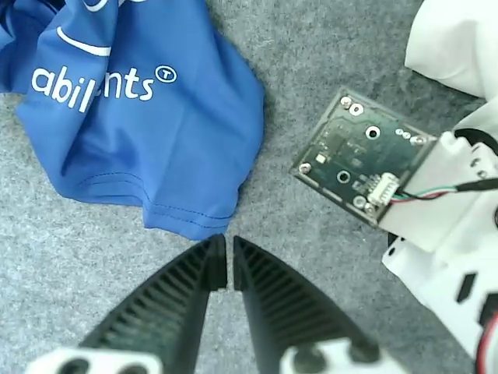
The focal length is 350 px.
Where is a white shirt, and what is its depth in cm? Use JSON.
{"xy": [459, 38], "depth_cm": 18.4}
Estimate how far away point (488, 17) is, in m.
0.169
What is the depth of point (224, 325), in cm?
25.9
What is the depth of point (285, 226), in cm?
24.3
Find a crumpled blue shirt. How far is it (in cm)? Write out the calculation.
Pixel: (149, 117)
Edge pixels: (20, 120), (263, 120)
Size in pixels = 263 − 20 = 243 px
True size ≈ 13.8 cm
Distance = focal length × true size ÷ size in pixels = 350 × 13.8 ÷ 243 = 19.9 cm
